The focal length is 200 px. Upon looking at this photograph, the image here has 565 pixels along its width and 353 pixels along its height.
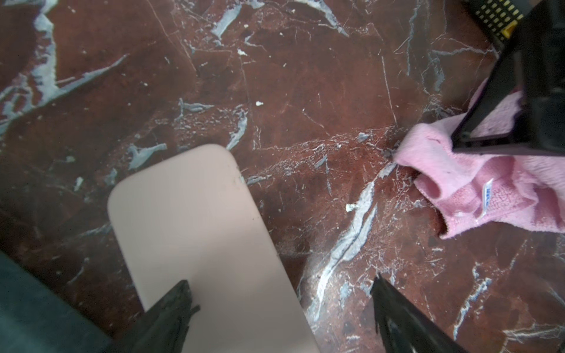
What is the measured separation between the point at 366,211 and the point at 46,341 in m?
0.188

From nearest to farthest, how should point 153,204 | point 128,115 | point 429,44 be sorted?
point 153,204 → point 128,115 → point 429,44

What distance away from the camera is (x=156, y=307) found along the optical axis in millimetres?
74

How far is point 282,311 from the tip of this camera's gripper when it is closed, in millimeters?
21

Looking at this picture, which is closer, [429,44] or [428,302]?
[428,302]

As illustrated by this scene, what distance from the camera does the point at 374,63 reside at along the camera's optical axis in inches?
6.84

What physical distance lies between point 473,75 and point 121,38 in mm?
304

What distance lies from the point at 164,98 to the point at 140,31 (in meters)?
0.050

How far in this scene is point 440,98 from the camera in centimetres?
18.2

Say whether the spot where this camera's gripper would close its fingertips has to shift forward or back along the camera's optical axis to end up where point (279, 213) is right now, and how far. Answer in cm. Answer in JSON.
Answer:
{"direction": "forward", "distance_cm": 4.6}

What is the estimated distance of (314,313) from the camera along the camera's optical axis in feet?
0.449

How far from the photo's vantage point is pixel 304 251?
14.1cm

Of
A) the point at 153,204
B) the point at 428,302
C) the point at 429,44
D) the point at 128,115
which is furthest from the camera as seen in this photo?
the point at 429,44

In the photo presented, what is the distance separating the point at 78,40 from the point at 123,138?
2.77 inches

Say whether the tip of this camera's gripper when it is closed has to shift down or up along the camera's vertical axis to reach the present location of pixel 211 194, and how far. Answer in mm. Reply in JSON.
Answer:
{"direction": "up", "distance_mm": 40}

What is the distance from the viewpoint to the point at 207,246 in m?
0.103

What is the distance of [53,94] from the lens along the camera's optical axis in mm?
126

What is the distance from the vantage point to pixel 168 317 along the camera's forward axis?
76 mm

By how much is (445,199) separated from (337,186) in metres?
0.089

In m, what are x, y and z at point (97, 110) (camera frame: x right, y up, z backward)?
(-0.121, 0.040, -0.130)

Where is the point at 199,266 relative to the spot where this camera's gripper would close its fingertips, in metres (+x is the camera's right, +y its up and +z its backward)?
(-0.042, 0.007, -0.006)

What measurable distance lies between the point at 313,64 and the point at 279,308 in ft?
0.540

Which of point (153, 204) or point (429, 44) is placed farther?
point (429, 44)

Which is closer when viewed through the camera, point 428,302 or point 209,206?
point 209,206

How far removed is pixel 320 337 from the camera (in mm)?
135

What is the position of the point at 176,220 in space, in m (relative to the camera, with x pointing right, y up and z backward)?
(-0.055, -0.022, -0.102)

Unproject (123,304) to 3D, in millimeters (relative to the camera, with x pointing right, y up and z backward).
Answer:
(-95, -72, -118)
